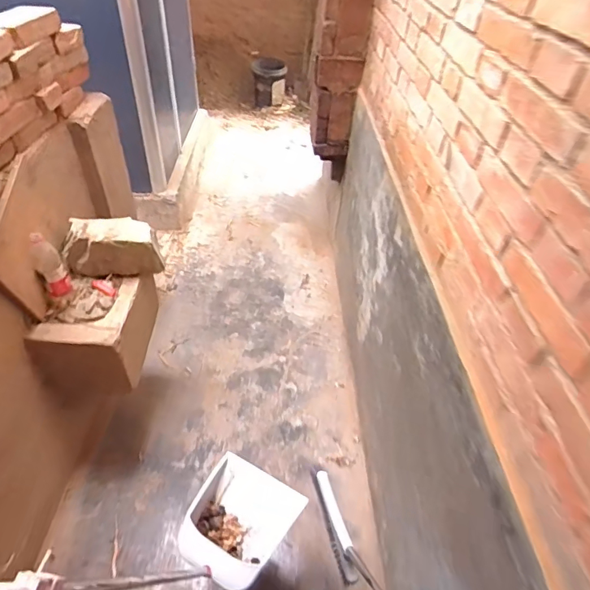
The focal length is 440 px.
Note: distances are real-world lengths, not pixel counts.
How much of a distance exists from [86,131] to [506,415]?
1533 millimetres

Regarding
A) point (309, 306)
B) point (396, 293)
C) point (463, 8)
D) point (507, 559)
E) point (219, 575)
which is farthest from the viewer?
point (309, 306)

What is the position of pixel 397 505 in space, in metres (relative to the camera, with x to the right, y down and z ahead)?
(0.288, 0.594, 1.237)

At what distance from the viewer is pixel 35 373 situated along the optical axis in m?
1.272

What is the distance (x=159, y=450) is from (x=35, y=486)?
1.505ft

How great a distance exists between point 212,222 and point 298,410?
60.88 inches

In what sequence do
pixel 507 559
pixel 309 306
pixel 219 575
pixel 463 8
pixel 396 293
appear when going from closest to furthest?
pixel 507 559
pixel 463 8
pixel 219 575
pixel 396 293
pixel 309 306

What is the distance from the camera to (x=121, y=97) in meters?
2.454

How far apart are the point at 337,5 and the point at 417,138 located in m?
0.953

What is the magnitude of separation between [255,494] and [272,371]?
80.3 cm

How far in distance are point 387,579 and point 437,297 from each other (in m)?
0.883

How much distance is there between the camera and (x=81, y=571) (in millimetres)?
1350

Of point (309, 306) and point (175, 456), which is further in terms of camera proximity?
point (309, 306)

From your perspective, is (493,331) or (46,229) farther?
(46,229)

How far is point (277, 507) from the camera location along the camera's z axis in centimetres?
116.8

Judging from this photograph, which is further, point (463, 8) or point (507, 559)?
point (463, 8)

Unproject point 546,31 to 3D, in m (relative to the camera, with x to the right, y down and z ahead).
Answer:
(0.352, -0.368, 0.614)

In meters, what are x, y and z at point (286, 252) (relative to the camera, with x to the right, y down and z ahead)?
(-0.053, -0.258, 2.651)

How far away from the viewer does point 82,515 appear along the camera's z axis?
1488 mm

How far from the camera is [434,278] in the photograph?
0.994 metres

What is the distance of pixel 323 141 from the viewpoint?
214.7 centimetres

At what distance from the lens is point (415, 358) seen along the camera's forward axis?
109.1cm

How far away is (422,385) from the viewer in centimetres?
104.1
